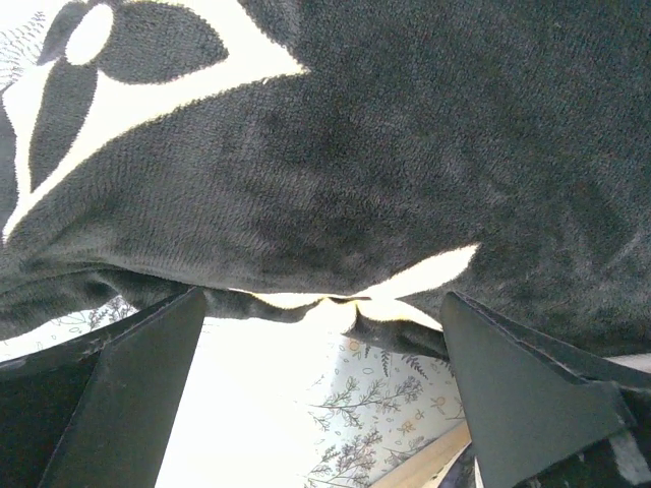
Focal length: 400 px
### Report the depth value at the spot at pixel 550,164. Measure in millimeters. Answer in a sentence.
Seen from the camera, the spot at pixel 550,164 lies at a depth of 162 mm.

### Quick check: how far is the spot at pixel 332,87 from the spot at pixel 581,196 (millimeters)? Answer in a sentence.
The segment joining the spot at pixel 332,87 and the spot at pixel 581,196 has a length of 117 mm.

### How much depth separates the spot at pixel 523,344 from the spot at pixel 581,196 (millimeters)? Answer in a sentence.
The range offset of the spot at pixel 581,196 beyond the spot at pixel 523,344 is 75 mm.

### Camera-wise, the spot at pixel 146,222 or the spot at pixel 390,460, which is closer? Answer in a sentence.
Looking at the spot at pixel 146,222 and the spot at pixel 390,460, the camera sits closer to the spot at pixel 146,222.

### Which one's further back, the spot at pixel 332,87 or the spot at pixel 138,271? Answer in a sentence.
Of the spot at pixel 332,87 and the spot at pixel 138,271, the camera is farther from the spot at pixel 138,271.

### How much is the distance from the spot at pixel 146,222 to the spot at pixel 523,344 (millimeters)? Answer in a sentence.
A straight line from the spot at pixel 146,222 to the spot at pixel 523,344 would be 153 mm long.

